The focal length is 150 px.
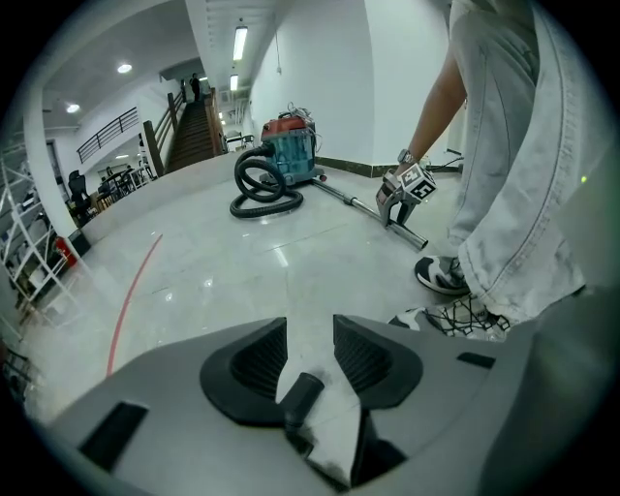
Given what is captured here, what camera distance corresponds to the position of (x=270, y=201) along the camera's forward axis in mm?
728

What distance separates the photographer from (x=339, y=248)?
41.3 cm

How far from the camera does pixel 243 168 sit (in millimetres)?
589

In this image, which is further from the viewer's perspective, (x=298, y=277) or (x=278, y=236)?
(x=278, y=236)

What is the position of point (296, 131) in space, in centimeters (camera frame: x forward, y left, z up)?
(68.8, 8.2, 63.6)

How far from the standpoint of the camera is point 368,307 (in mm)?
266

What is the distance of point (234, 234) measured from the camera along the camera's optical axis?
1.685 feet

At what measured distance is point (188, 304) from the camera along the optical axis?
0.283 metres

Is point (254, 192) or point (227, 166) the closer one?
point (254, 192)

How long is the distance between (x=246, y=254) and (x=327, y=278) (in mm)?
256

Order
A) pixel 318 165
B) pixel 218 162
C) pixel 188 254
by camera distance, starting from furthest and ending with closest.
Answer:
pixel 318 165, pixel 218 162, pixel 188 254

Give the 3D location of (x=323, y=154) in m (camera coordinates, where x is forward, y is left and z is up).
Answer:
(1.489, -0.127, 1.029)

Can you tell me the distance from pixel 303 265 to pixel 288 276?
50mm

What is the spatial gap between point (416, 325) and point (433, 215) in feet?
1.911

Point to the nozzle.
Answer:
(302, 395)

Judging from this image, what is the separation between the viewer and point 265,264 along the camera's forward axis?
380 mm

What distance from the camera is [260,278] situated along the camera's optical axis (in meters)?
0.344

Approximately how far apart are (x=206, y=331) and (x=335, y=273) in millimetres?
312
